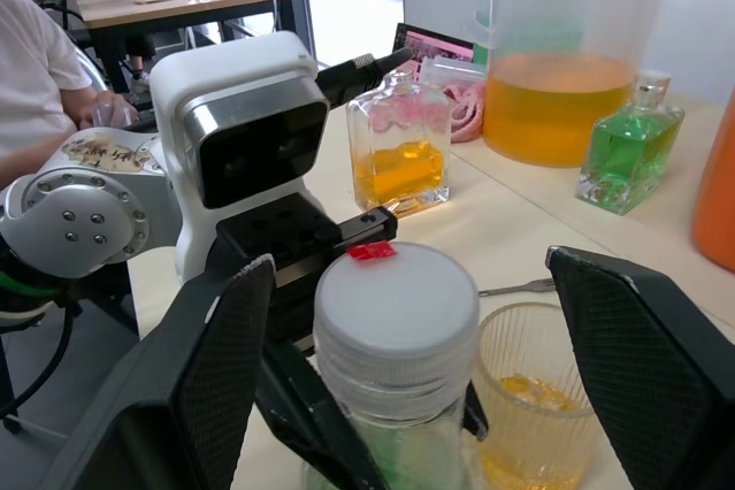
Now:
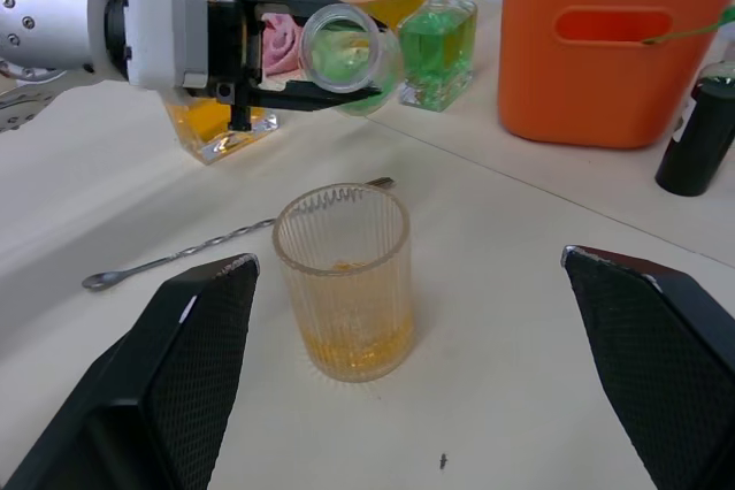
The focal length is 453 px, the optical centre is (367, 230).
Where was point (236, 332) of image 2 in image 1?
on the gripper
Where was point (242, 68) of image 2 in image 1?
moved
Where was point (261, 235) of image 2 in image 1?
hidden
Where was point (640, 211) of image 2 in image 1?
out of view
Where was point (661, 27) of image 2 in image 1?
out of view
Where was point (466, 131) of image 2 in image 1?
[649, 243]
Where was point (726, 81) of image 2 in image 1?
out of view
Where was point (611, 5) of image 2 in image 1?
out of view
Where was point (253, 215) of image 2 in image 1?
hidden
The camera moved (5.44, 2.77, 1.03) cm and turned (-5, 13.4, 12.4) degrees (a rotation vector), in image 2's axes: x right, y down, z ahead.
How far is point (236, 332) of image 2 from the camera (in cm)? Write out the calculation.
Match in image 1: it moves with the camera, so can't triangulate
Depth ≈ 8.7 cm
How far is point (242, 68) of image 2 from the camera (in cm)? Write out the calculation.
Match in image 1: it moved, so can't triangulate
Depth ≈ 25.3 cm
